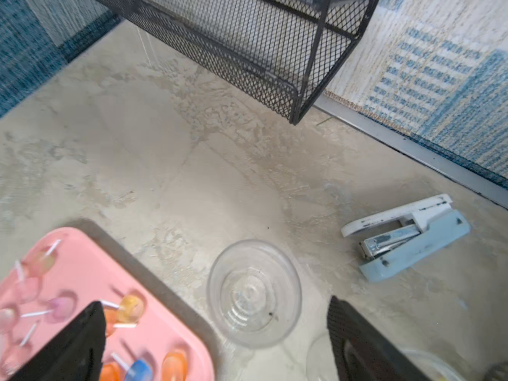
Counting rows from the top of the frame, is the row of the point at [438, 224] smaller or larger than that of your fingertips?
smaller

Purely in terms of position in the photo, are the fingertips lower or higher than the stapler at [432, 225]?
lower

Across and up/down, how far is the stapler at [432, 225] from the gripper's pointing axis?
right: 7.6 inches / down: 2.2 inches

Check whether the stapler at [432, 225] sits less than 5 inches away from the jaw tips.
no

